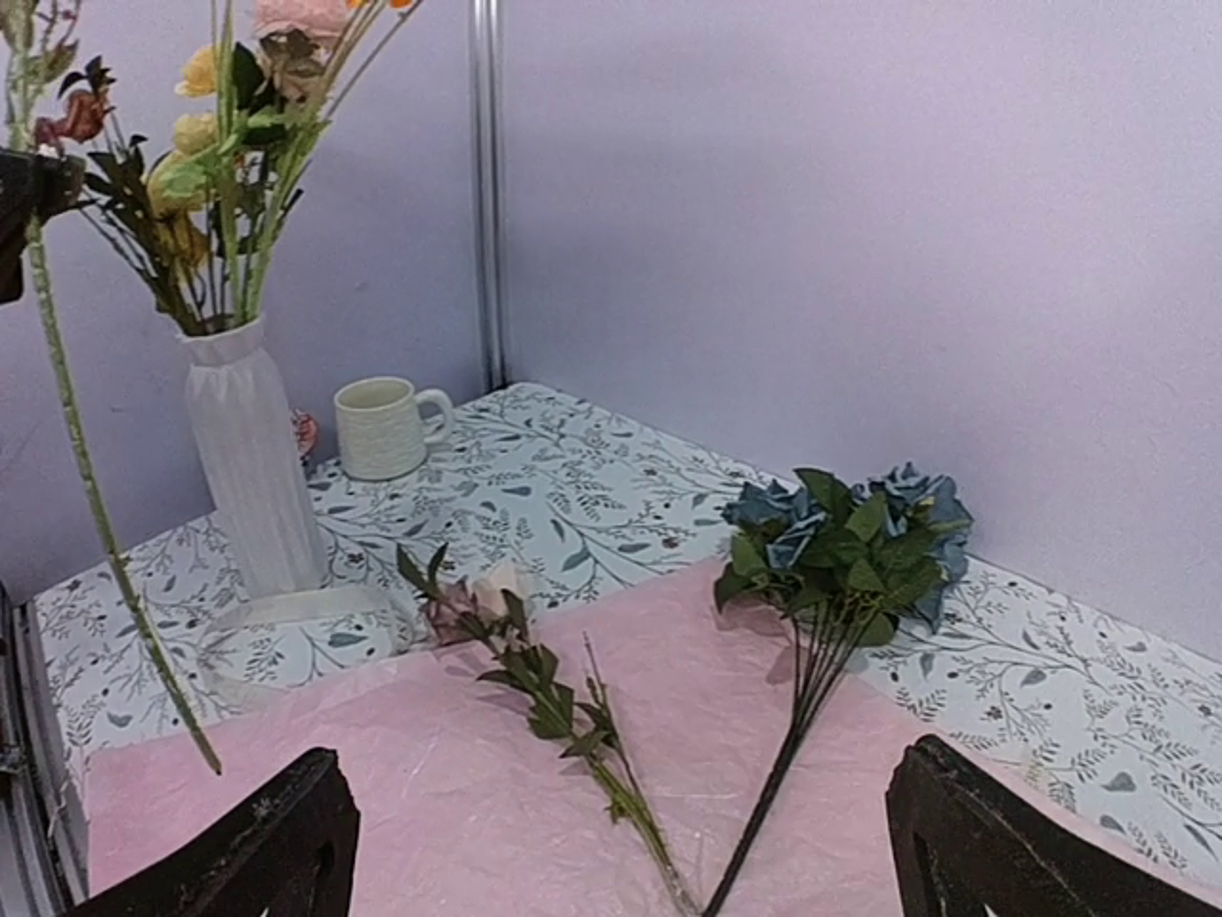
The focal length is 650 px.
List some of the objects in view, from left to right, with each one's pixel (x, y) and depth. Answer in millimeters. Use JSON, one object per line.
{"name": "yellow artificial flower", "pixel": [163, 203], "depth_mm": 344}
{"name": "yellow artificial flower", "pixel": [184, 241], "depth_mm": 390}
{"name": "yellow artificial flower", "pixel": [193, 134], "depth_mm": 394}
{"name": "yellow artificial flower", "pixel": [201, 73], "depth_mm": 360}
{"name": "white vase", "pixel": [235, 394], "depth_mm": 411}
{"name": "white mug", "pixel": [382, 438], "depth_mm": 660}
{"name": "pink cloth", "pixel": [466, 812], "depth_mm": 339}
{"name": "blue artificial flower", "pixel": [800, 516], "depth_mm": 506}
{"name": "blue artificial flower", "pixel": [905, 488], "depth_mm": 485}

